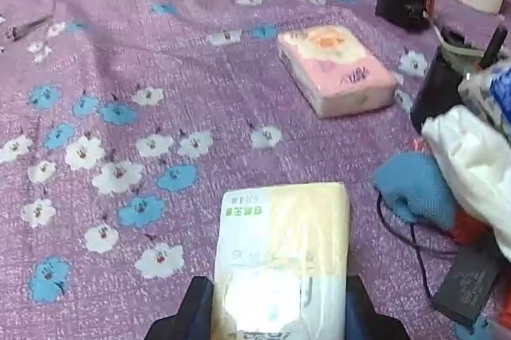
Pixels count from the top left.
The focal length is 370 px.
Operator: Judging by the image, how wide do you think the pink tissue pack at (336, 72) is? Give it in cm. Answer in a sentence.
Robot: I'd say 6.0 centimeters.
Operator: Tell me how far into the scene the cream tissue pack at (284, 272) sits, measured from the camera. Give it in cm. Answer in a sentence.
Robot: It's roughly 11.5 centimeters from the lens.
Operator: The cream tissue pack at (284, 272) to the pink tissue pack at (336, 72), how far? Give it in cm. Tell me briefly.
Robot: Estimated: 15.0 centimeters.
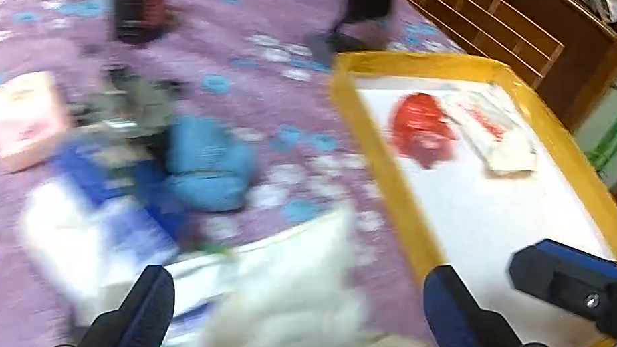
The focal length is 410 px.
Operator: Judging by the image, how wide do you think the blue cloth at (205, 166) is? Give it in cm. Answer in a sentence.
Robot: I'd say 5.8 centimeters.
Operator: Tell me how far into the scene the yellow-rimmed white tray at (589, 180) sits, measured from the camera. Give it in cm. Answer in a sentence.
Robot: It's roughly 34.5 centimeters from the lens.
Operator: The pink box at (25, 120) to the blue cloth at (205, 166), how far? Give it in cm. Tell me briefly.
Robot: Estimated: 13.8 centimeters.
